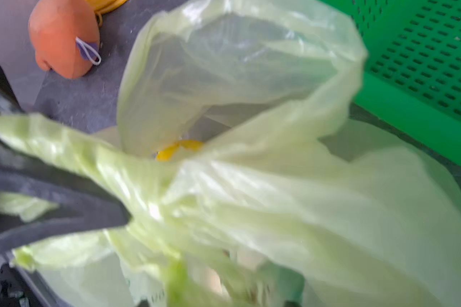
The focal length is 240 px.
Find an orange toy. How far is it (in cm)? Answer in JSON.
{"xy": [62, 23], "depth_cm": 34.0}
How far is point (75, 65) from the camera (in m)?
0.378
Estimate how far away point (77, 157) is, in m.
0.084
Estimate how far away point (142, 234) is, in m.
0.096
